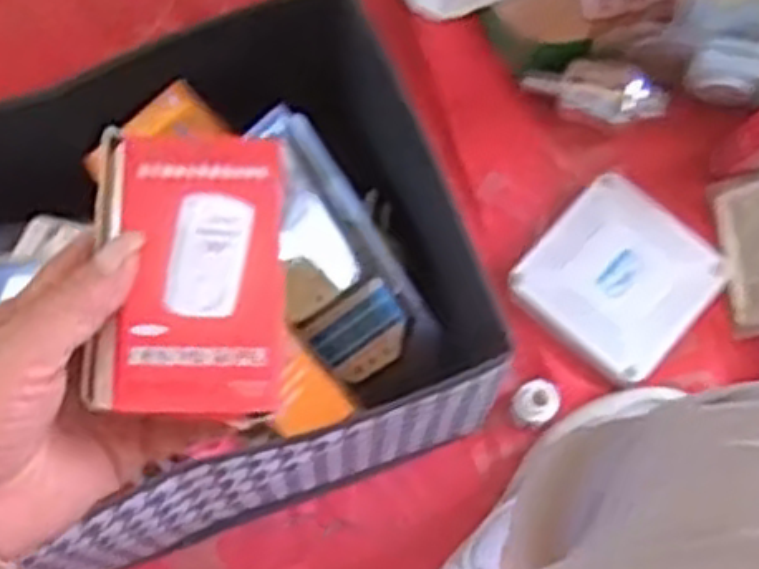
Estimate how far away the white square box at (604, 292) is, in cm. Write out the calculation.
Opposite edges: (552, 222), (684, 335)
Physical size ~ 13.1 cm
Size in pixels = sqrt((684 - 552)**2 + (335 - 222)**2) = 174 px
Focal length ~ 1100 px
Depth = focal length * physical size / size in pixels = 1100 * 13.1 / 174 = 82.8 cm
